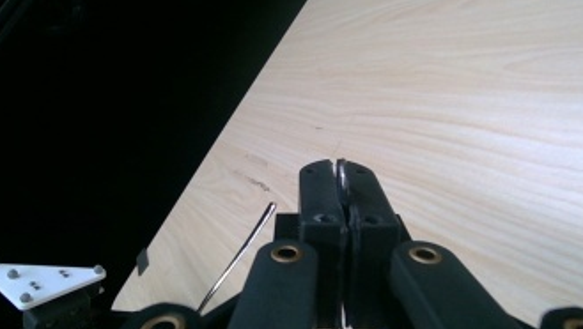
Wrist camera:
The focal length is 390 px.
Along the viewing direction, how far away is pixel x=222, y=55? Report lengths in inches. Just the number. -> 44.3
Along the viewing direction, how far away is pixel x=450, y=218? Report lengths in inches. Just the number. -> 9.4
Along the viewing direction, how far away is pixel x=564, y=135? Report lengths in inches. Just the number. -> 8.4
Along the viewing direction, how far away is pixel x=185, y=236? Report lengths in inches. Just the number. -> 19.3
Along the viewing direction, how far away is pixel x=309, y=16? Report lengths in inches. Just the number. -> 22.4
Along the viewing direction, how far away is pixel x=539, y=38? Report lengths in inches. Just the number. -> 10.2
